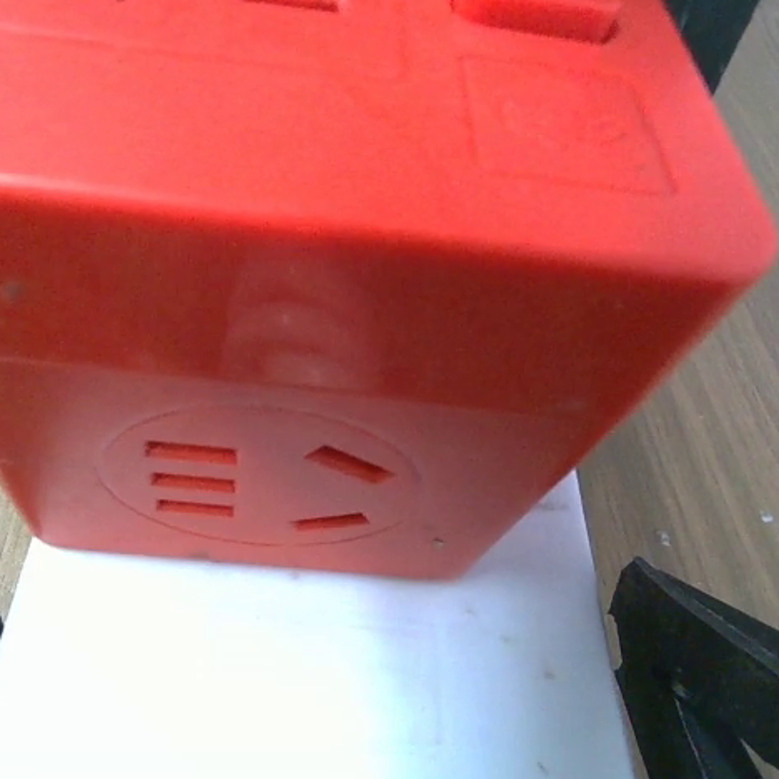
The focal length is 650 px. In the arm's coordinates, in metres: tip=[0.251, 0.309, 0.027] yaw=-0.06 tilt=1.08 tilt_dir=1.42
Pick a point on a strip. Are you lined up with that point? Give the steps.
Strip: pixel (303, 686)
Where the gripper would land if lowered straight down: (308, 612)
Offset right in the picture ≈ -0.002 m
Offset up in the picture ≈ -0.013 m
Picture right, in the arm's axes = (cos(yaw), sin(yaw)) = (cos(-0.06), sin(-0.06)) = (0.998, -0.060)
Picture up, in the arm's axes = (-sin(yaw), cos(yaw)) = (0.060, 0.998)
Move = offset right × picture right + offset up × picture up = -0.002 × (0.998, -0.060) + (-0.013) × (0.060, 0.998) = (-0.003, -0.013) m
New position = tip + move = (0.251, 0.309) + (-0.003, -0.013) = (0.248, 0.296) m
Distance to move = √((-0.003)² + (-0.013)²) = 0.013 m
Lined up (within 0.02 m)? 0.013 < 0.02, so yes
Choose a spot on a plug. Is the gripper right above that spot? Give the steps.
Plug: pixel (270, 237)
Where the gripper would land if lowered straight down: (308, 612)
Offset right in the picture ≈ -0.013 m
Offset up in the picture ≈ -0.001 m
Picture right, in the arm's axes = (cos(yaw), sin(yaw)) = (cos(-0.06), sin(-0.06)) = (0.998, -0.060)
Picture up, in the arm's axes = (-sin(yaw), cos(yaw)) = (0.060, 0.998)
Move = offset right × picture right + offset up × picture up = -0.013 × (0.998, -0.060) + (-0.001) × (0.060, 0.998) = (-0.013, 0.000) m
New position = tip + move = (0.251, 0.309) + (-0.013, 0.000) = (0.238, 0.309) m
Distance to move = √((-0.013)² + 0.000²) = 0.013 m
Lined up (within 0.02 m)? 0.013 < 0.02, so yes
